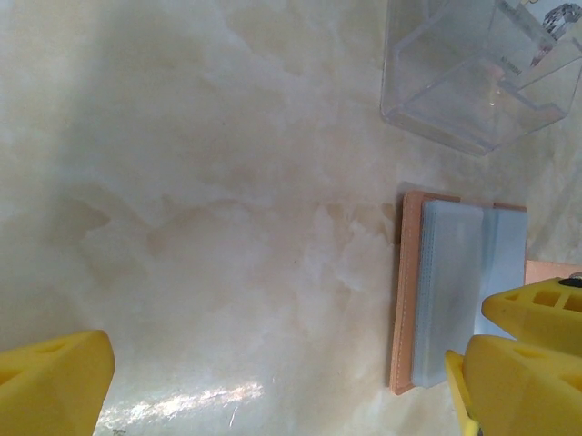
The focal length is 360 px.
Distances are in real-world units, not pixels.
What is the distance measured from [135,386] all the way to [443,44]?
201 mm

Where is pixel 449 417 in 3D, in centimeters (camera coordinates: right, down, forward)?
(10.4, 12.4, 22.4)

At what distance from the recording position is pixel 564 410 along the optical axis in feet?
0.205

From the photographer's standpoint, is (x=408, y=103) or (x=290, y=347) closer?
(x=290, y=347)

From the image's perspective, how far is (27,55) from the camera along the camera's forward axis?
9.0 centimetres

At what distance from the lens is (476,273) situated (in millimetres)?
210

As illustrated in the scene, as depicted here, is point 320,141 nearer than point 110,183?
No

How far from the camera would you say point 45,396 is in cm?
7.0

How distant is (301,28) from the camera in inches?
5.55

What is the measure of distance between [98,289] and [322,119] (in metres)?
0.104

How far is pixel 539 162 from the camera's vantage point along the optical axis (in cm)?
29.6

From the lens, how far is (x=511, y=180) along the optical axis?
10.40 inches

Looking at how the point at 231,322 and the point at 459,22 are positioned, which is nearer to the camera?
the point at 231,322

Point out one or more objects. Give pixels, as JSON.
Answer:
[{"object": "clear plastic case", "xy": [472, 72]}]

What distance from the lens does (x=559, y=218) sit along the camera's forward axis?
1.086 feet

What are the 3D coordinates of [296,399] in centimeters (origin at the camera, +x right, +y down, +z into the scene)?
(0.5, 7.4, 14.8)

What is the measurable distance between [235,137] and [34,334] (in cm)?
8.3
